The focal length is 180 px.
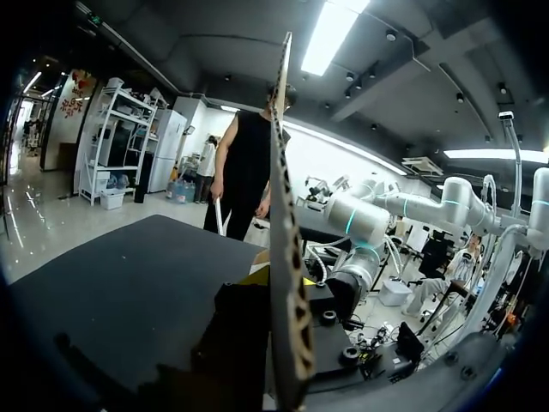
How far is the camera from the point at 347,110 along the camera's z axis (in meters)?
3.427

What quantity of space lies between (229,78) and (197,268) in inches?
193.71

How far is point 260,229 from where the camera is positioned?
2.440 meters

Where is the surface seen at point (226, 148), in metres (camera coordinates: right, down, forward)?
(-0.324, -0.341, 1.111)

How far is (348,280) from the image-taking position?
29.0cm

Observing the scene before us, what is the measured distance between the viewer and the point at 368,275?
340mm

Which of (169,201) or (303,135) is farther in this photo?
(303,135)

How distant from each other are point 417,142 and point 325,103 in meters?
2.873

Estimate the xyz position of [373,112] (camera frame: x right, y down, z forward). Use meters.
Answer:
(2.326, -2.134, 3.490)

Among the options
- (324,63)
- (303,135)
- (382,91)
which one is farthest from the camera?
(303,135)

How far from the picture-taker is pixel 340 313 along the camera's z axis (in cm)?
27.7

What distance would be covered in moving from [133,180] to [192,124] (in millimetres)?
2238

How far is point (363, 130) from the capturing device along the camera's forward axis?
4390 mm

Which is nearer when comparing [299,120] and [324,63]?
[324,63]

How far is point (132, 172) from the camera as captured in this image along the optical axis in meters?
2.659

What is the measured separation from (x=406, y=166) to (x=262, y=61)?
4844mm

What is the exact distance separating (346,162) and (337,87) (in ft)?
7.613

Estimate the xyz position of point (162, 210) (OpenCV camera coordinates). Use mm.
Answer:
(-1940, 159, 2665)

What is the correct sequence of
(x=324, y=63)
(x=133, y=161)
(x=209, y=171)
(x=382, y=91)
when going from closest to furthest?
(x=324, y=63) < (x=382, y=91) < (x=133, y=161) < (x=209, y=171)

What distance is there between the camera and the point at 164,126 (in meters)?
3.107

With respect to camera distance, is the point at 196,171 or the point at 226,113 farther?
the point at 226,113

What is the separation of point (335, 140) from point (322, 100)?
3.992 feet

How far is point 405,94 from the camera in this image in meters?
2.266
